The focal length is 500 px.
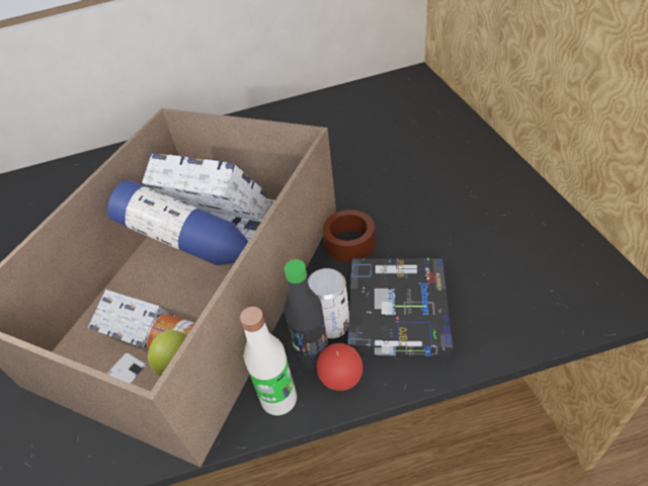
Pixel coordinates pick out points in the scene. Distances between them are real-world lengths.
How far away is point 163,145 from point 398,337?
2.218 ft

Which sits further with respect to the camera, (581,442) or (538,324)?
(581,442)

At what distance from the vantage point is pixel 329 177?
104.9 centimetres

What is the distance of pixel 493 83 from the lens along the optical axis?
123.3 cm

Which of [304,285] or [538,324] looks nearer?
[304,285]

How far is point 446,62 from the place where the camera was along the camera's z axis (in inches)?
56.39

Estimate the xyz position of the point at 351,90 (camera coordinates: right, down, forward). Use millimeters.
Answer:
(81, -449, 1495)

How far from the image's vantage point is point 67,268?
3.052ft

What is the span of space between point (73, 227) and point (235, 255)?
12.44 inches

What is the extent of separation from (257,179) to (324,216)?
0.192 meters

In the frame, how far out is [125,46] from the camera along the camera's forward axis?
1265 millimetres

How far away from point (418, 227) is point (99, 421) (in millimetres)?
713

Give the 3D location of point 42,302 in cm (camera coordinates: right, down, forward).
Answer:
(-51.8, 10.9, 88.9)

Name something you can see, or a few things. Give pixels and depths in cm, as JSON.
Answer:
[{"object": "bottle", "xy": [267, 365], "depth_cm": 71.0}, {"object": "can", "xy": [331, 300], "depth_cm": 82.2}, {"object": "box", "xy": [399, 308], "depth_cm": 90.2}]

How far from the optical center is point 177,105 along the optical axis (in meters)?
1.417

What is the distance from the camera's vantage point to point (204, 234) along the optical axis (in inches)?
35.95

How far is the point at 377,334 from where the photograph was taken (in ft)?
2.848

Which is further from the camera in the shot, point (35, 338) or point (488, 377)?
point (35, 338)
